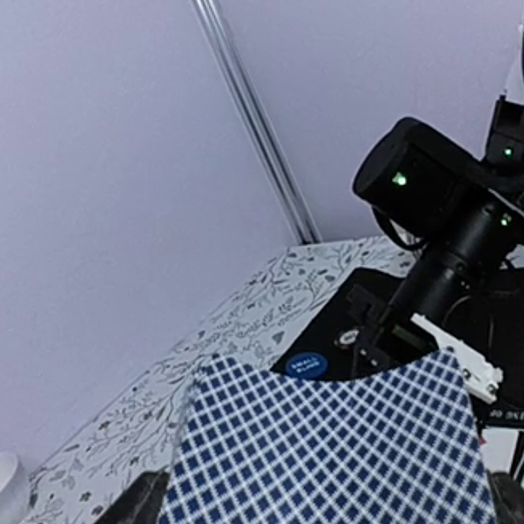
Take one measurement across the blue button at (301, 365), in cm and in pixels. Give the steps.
Physical size: about 4.7 cm
Opposite edges: (286, 365), (327, 365)
Apparent size = 327 - 286 = 41 px
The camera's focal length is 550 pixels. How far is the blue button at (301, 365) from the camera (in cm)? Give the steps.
Distance from the camera = focal length * physical size / apparent size = 550 * 4.7 / 41 = 63.0 cm
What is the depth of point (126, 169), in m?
0.80
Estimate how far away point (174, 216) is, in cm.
85.8
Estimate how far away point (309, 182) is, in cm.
103.2
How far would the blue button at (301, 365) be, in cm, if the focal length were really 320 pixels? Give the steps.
Distance from the camera = focal length * physical size / apparent size = 320 * 4.7 / 41 = 36.7 cm
